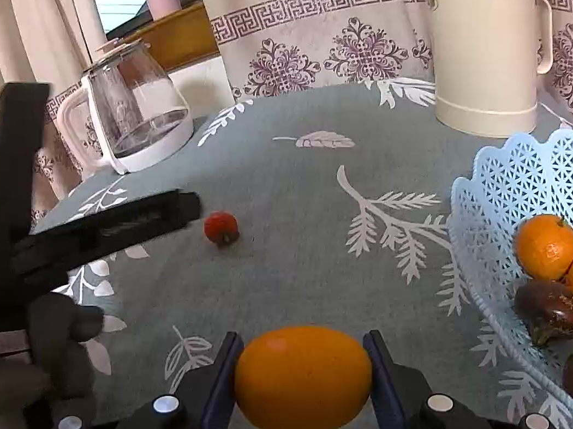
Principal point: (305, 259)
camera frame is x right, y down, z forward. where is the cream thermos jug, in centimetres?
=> (17.1, -21.5, 22.8)
